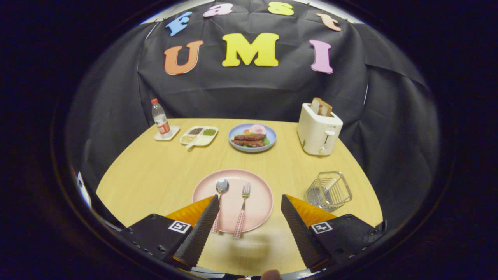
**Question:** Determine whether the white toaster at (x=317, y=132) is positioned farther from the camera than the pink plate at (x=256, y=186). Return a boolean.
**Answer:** True

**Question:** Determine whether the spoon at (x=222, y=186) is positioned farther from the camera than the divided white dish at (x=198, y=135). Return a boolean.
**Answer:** False

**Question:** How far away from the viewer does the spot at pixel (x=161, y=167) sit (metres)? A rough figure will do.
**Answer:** 0.36m.

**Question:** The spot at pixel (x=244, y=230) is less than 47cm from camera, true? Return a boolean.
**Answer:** True

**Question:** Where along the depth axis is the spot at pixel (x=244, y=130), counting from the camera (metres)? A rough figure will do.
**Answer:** 0.59m.

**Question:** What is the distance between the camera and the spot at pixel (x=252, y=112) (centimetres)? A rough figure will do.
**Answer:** 78cm.

